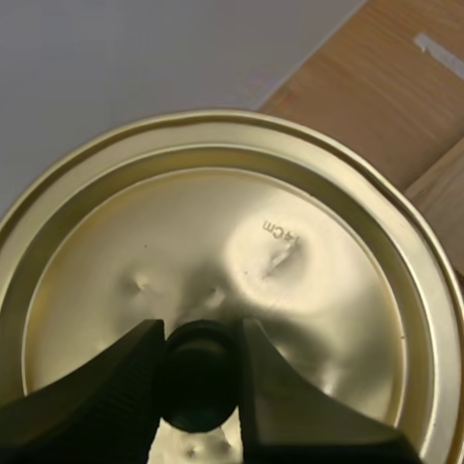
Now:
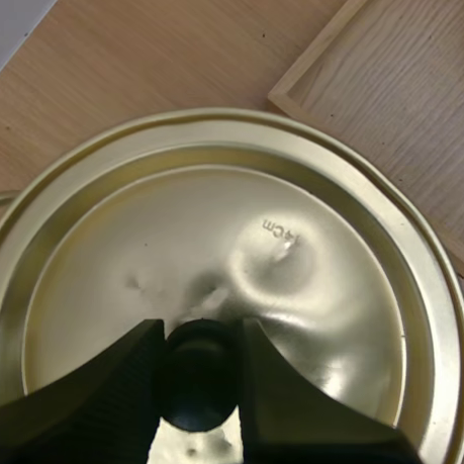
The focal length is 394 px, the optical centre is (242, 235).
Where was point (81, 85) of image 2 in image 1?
hidden
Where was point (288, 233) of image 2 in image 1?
moved
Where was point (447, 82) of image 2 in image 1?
out of view
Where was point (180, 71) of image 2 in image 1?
hidden
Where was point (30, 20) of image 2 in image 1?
hidden
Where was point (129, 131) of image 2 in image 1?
moved
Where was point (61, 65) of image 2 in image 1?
hidden
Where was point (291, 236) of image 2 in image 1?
moved
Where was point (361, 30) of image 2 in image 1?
out of view
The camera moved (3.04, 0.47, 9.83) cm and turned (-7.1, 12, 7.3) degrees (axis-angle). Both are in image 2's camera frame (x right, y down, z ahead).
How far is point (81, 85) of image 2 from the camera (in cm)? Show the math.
In image 1: hidden, so can't triangulate
Depth: about 24.8 cm
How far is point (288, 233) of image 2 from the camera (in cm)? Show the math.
In image 1: it moved, so can't triangulate
Depth: about 13.8 cm
